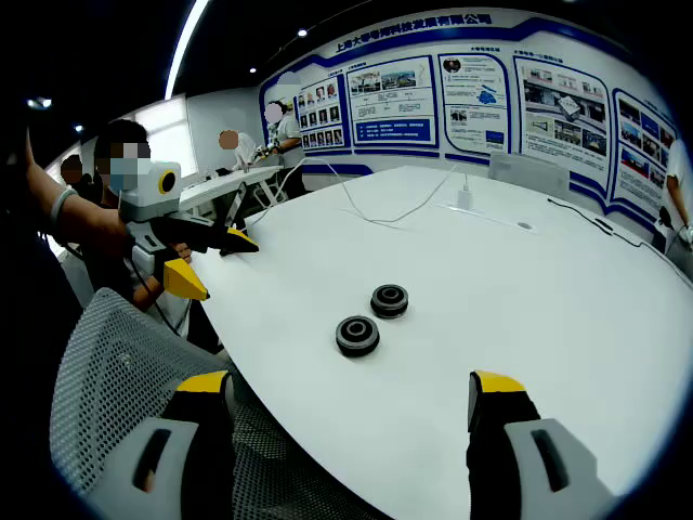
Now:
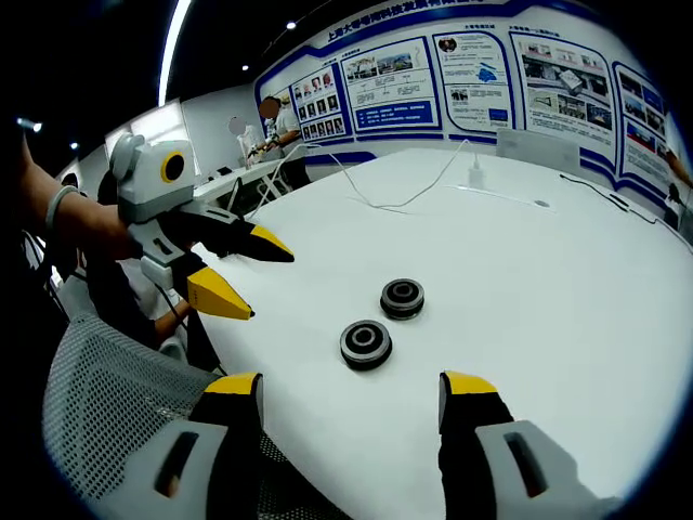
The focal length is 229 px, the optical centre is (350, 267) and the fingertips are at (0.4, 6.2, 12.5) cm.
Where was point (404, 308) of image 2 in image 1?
[390, 308]
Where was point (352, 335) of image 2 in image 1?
[347, 326]
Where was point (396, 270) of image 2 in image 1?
[385, 277]
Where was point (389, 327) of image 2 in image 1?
[377, 323]
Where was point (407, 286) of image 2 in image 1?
[394, 290]
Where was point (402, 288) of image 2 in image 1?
[389, 292]
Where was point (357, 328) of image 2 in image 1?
[351, 322]
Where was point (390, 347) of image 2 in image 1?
[377, 339]
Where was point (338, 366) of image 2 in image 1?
[332, 353]
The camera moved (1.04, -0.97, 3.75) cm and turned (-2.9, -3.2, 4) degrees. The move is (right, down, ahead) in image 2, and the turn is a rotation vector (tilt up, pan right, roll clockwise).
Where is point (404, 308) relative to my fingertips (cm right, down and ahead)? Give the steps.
Match in image 1: (390, 308)
Lens distortion: small
Without the rotation = (390, 308) rotated by (2.9, 3.2, -4) degrees = (405, 293)
Shift in y = 293 - 308 = -15 px
Pixels from centre = 293 - 267 = 26 px
Depth = (focal length × move down - pixels from centre × move ahead) / shift = (229 × (-0.97) - 26 × 3.75) / (-15) = (-222.13 - 97.5) / (-15) = -319.63 / (-15) = 21.3 cm
Right of the camera = (x - centre x) × depth / focal length = (404 - 350) × 21.3 / 229 = 5.0 cm
Down from the camera = (y - centre y) × depth / focal length = (308 - 267) × 21.3 / 229 = 3.8 cm
Offset = (right, down, depth) - fingertips = (5.0, 3.8, 21.3) - (0.4, 6.2, 12.5) = (4.6, -2.4, 8.8) cm
If I closed now, would that point be between the fingertips? no
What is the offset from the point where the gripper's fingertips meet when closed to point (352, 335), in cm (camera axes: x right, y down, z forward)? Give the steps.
Match in image 1: (347, 326)
Lens distortion: small
Without the rotation = (347, 326) rotated by (2.9, 3.2, -4) degrees = (363, 313)
Shift in y = 313 - 335 = -22 px
Pixels from centre = 313 - 267 = 46 px
Depth = (focal length × move down - pixels from centre × move ahead) / shift = (229 × (-0.97) - 46 × 3.75) / (-22) = (-222.13 - 172.5) / (-22) = -394.63 / (-22) = 17.9 cm
Right of the camera = (x - centre x) × depth / focal length = (352 - 350) × 17.9 / 229 = 0.2 cm
Down from the camera = (y - centre y) × depth / focal length = (335 - 267) × 17.9 / 229 = 5.3 cm
Offset = (right, down, depth) - fingertips = (0.2, 5.3, 17.9) - (0.4, 6.2, 12.5) = (-0.2, -0.9, 5.4) cm
If I closed now, would that point be between the fingertips? no
